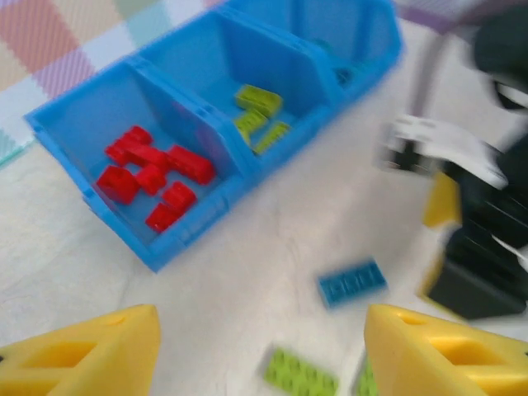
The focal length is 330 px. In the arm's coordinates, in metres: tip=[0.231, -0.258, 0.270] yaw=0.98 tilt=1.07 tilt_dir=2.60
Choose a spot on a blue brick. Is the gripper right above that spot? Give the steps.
Blue brick: pixel (341, 286)
Going straight down, the gripper lands at: (288, 392)
Error right in the image ≈ 0.061 m
Error up in the image ≈ 0.093 m
Image right, in the arm's axes = (cos(yaw), sin(yaw)) = (cos(0.98), sin(0.98)) = (0.557, 0.830)
Image up, in the arm's axes = (-sin(yaw), cos(yaw)) = (-0.830, 0.557)
Move = error right · image right + error up · image up = 0.061 · (0.557, 0.830) + 0.093 · (-0.830, 0.557) = (-0.043, 0.102) m
Target = tip + move = (0.231, -0.258) + (-0.043, 0.102) = (0.188, -0.156) m
Distance to move = √((-0.043)² + 0.102²) = 0.111 m
Lined up (within 0.02 m)? 0.111 ≥ 0.02, so no
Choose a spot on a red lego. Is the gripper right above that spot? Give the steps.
Red lego: pixel (184, 161)
Going straight down, the gripper lands at: (288, 392)
Error right in the image ≈ -0.119 m
Error up in the image ≈ 0.262 m
Image right, in the arm's axes = (cos(yaw), sin(yaw)) = (cos(0.98), sin(0.98)) = (0.557, 0.830)
Image up, in the arm's axes = (-sin(yaw), cos(yaw)) = (-0.830, 0.557)
Move = error right · image right + error up · image up = -0.119 · (0.557, 0.830) + 0.262 · (-0.830, 0.557) = (-0.284, 0.047) m
Target = tip + move = (0.231, -0.258) + (-0.284, 0.047) = (-0.053, -0.211) m
Distance to move = √((-0.284)² + 0.047²) = 0.288 m
Lined up (within 0.02 m)? 0.288 ≥ 0.02, so no
